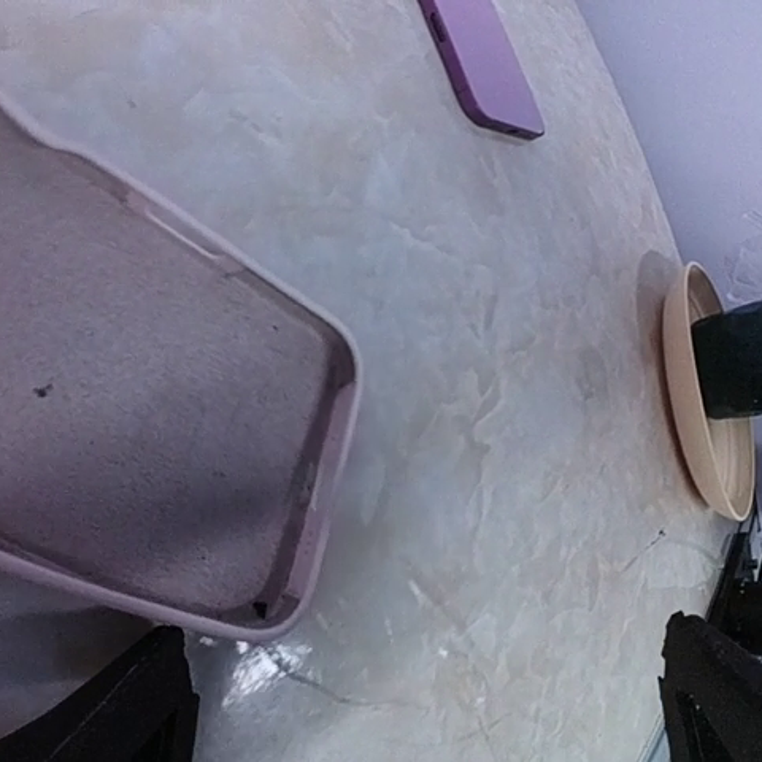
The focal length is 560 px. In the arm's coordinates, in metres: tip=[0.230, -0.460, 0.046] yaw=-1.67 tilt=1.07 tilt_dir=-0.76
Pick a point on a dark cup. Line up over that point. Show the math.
Dark cup: at (751, 365)
Spot straight below the gripper: (301, 638)
Offset right in the picture ≈ 0.334 m
Offset up in the picture ≈ 0.135 m
Picture right, in the arm's axes = (cos(yaw), sin(yaw)) = (cos(-1.67), sin(-1.67)) = (-0.099, -0.995)
Picture up, in the arm's axes = (-sin(yaw), cos(yaw)) = (0.995, -0.099)
Move = offset right × picture right + offset up × picture up = 0.334 × (-0.099, -0.995) + 0.135 × (0.995, -0.099) = (0.101, -0.346) m
Target = tip + move = (0.230, -0.460) + (0.101, -0.346) = (0.331, -0.806) m
Length of the move = √(0.101² + (-0.346)²) = 0.360 m
Lined up before moving (within 0.02 m)? 0.360 ≥ 0.02, so no
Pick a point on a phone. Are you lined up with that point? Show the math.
Phone: at (475, 48)
Spot straight below the gripper: (301, 638)
Offset right in the picture ≈ 0.072 m
Offset up in the picture ≈ 0.243 m
Picture right, in the arm's axes = (cos(yaw), sin(yaw)) = (cos(-1.67), sin(-1.67)) = (-0.099, -0.995)
Picture up, in the arm's axes = (-sin(yaw), cos(yaw)) = (0.995, -0.099)
Move = offset right × picture right + offset up × picture up = 0.072 × (-0.099, -0.995) + 0.243 × (0.995, -0.099) = (0.235, -0.096) m
Target = tip + move = (0.230, -0.460) + (0.235, -0.096) = (0.465, -0.556) m
Length of the move = √(0.235² + (-0.096)²) = 0.254 m
Lined up (within 0.02 m)? 0.254 ≥ 0.02, so no
